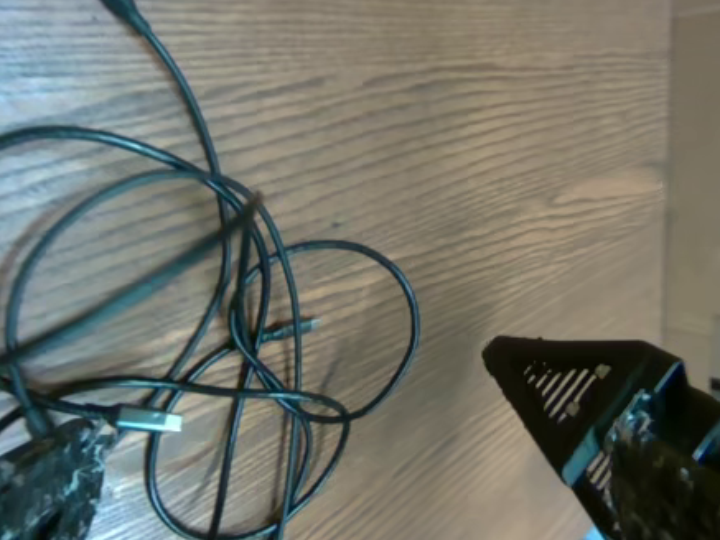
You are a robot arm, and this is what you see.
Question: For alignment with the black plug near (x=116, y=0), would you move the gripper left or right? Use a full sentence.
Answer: Compared with the jaws, the black plug near (x=116, y=0) is off to the left.

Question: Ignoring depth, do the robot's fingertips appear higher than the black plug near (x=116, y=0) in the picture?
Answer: No.

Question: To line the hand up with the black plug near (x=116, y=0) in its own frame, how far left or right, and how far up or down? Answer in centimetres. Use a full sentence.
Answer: Aligning the claw with the black plug near (x=116, y=0) in the gripper's own frame takes 11.0 centimetres to the left and 7.3 centimetres up.

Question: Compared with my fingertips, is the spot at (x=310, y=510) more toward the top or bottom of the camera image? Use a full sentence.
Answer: The spot at (x=310, y=510) is closer to the bottom edge than the fingertips.

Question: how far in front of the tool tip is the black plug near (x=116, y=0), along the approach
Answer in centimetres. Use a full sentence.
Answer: The approach depth from the fingertips to the black plug near (x=116, y=0) is about 19.3 centimetres.

